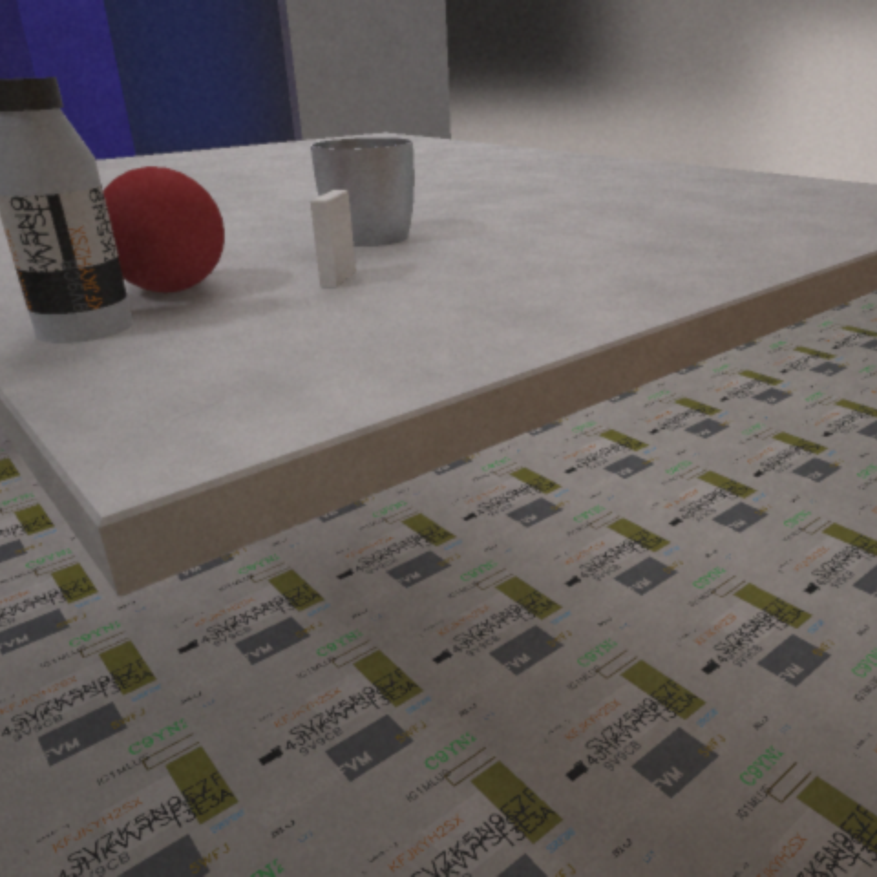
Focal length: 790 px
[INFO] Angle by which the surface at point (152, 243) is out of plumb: 1°
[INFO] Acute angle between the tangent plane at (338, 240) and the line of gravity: 1°
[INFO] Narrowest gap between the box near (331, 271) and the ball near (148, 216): 5.4 cm
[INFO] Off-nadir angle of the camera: 64°
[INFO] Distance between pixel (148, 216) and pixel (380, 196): 17.3 cm
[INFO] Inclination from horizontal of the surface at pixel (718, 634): 0°
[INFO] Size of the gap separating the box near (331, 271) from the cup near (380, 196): 6.4 cm
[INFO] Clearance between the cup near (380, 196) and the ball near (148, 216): 9.8 cm
